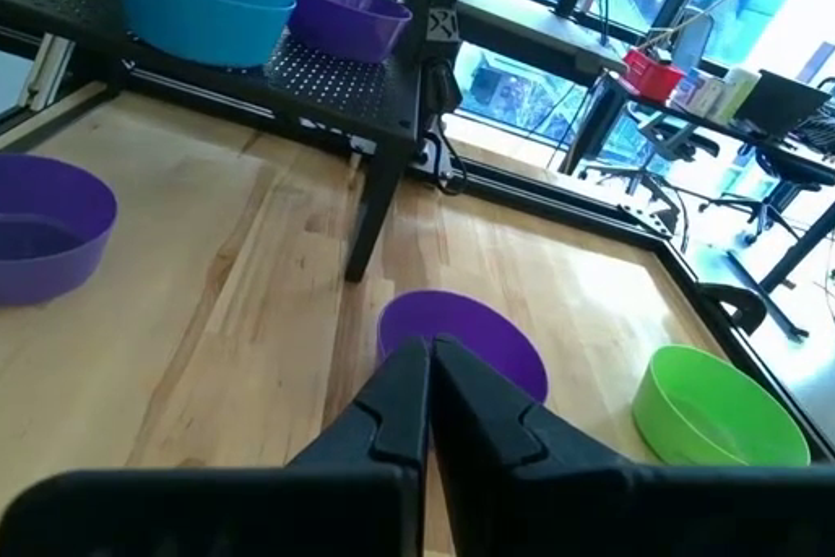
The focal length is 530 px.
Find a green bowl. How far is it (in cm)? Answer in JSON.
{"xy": [713, 421], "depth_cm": 43.3}
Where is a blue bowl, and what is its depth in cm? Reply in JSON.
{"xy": [218, 31], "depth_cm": 32.6}
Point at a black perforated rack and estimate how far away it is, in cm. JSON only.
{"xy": [356, 96], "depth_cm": 39.1}
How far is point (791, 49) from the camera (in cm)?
325.2
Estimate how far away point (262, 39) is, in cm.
34.3
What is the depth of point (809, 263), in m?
3.37
